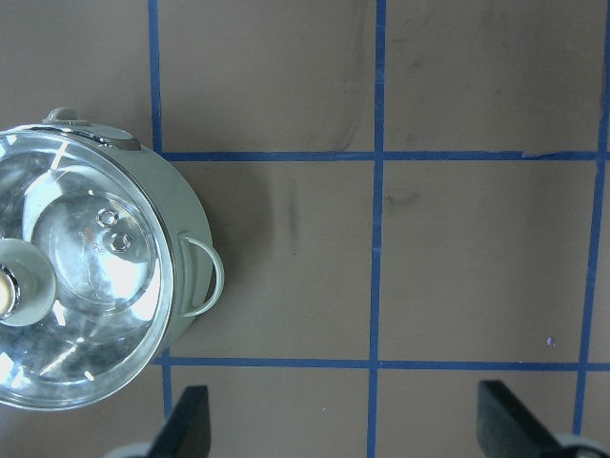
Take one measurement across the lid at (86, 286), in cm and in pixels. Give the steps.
True span ≈ 23.0 cm
Endpoints: (86, 139), (86, 404)
Span in pixels = 404 − 139 = 265 px
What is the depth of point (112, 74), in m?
0.48
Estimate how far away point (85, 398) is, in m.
0.39
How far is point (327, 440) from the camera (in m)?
0.53
